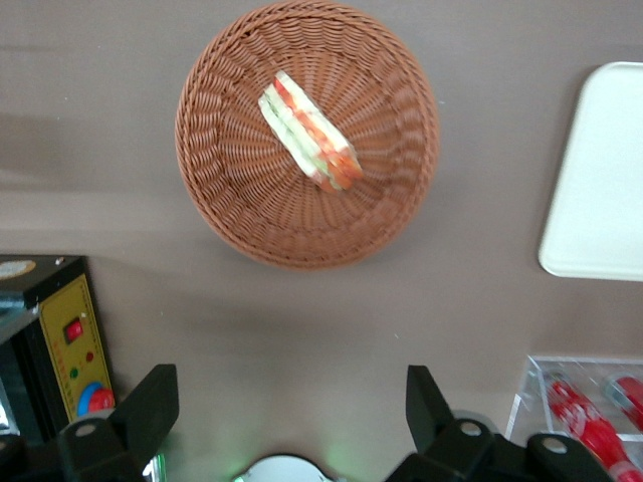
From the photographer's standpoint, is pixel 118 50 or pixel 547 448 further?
pixel 118 50

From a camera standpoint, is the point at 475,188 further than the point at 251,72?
Yes

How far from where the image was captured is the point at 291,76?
44.8 centimetres

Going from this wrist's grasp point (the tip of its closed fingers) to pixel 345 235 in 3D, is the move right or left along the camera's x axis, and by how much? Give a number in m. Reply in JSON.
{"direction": "right", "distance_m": 0.039}

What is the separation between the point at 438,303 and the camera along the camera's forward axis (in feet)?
1.825

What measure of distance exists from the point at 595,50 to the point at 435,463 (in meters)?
0.525

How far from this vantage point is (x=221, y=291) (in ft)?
1.835

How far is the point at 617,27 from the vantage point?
0.430 metres

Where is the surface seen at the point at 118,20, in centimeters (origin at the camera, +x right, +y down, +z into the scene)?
(-23.5, -25.7, 44.1)

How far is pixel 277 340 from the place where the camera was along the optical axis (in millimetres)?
586

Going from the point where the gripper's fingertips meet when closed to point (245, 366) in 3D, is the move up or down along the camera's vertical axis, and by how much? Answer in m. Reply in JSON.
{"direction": "down", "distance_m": 0.133}

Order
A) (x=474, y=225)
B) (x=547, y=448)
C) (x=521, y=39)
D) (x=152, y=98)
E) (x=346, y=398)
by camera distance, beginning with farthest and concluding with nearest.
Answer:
(x=346, y=398) > (x=474, y=225) > (x=152, y=98) > (x=521, y=39) > (x=547, y=448)

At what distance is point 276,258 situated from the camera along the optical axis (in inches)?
18.89

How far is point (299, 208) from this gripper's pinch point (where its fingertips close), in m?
0.352

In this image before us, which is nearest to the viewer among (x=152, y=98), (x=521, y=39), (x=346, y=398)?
(x=521, y=39)

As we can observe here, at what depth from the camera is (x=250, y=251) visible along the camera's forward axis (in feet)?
1.561

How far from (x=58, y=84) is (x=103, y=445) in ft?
1.692

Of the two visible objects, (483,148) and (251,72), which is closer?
(251,72)

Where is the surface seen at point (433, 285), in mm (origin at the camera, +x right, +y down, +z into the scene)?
(153, 55, 546)

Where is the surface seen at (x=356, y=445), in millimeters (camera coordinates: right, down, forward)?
(54, 336, 654)

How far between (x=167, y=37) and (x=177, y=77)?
0.142 ft

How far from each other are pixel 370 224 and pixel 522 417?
1.378 feet

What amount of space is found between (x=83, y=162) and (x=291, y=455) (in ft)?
1.810

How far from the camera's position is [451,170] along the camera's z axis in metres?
0.490

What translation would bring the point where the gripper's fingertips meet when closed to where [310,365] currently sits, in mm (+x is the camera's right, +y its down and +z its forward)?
(-8, 131, 436)

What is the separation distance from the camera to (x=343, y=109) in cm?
45.7

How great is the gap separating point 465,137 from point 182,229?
385 mm
